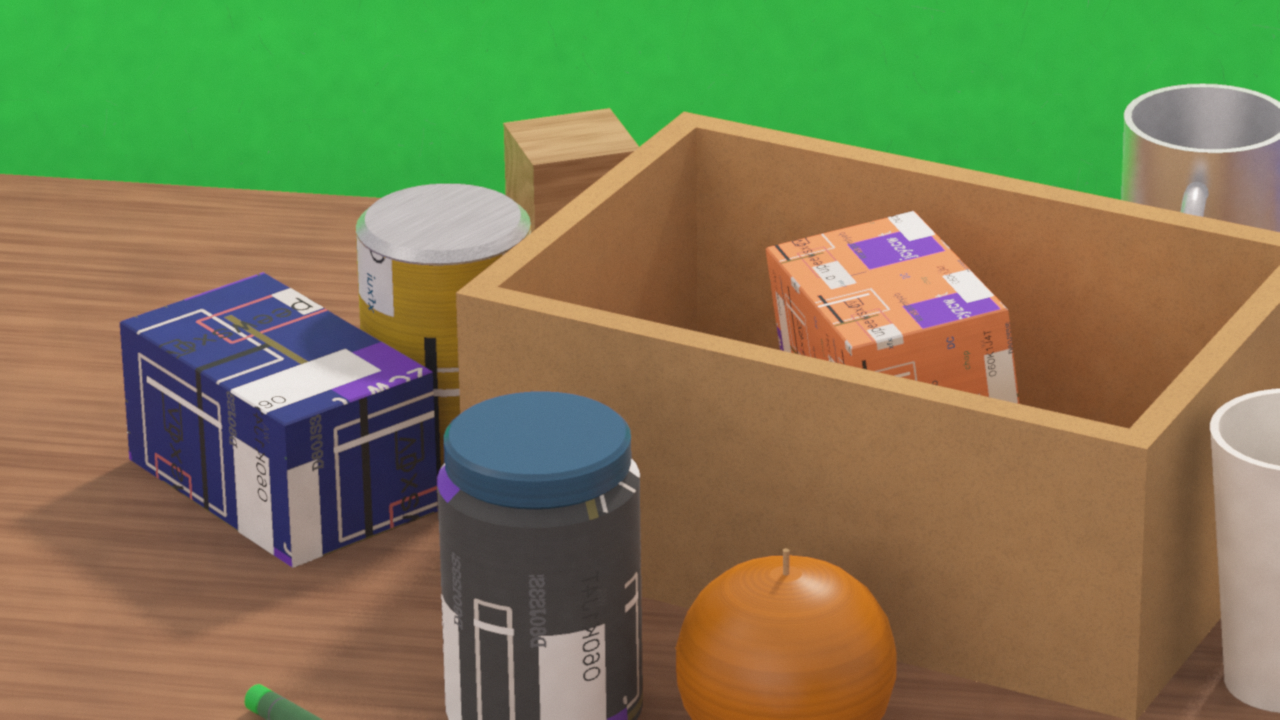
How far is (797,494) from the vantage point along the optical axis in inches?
72.28

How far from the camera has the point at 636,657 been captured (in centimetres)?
178.6

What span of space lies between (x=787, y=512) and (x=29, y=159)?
81.3 centimetres

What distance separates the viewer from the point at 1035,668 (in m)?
1.816

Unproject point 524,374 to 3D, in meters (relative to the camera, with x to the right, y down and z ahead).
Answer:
(-0.047, 0.006, 1.876)

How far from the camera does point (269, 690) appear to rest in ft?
5.946

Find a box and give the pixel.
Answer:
(280, 418)

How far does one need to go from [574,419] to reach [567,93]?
0.714m

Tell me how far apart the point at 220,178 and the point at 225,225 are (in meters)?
0.306

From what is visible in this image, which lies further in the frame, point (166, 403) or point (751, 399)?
point (166, 403)

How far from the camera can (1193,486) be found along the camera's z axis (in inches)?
71.18

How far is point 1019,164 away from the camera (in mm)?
2432

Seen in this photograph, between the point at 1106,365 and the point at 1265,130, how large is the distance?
0.590ft

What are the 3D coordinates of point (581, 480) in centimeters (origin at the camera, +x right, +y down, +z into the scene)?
(-2.2, 4.5, 173.0)

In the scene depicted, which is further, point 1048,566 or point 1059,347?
point 1059,347

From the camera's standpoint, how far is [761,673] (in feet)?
5.678

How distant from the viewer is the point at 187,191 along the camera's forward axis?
7.384 feet

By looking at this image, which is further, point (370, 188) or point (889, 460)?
point (370, 188)
